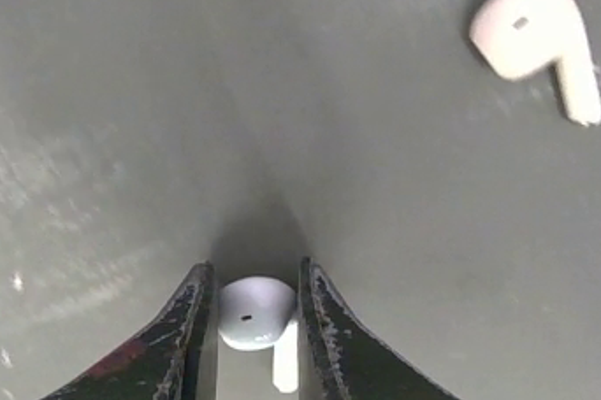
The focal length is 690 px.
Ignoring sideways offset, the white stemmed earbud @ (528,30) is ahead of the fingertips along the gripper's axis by 1.5 cm.
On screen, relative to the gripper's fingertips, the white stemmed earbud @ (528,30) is higher.
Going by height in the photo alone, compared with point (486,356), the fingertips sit higher.
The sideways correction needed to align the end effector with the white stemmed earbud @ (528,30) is 4.6 cm to the right.
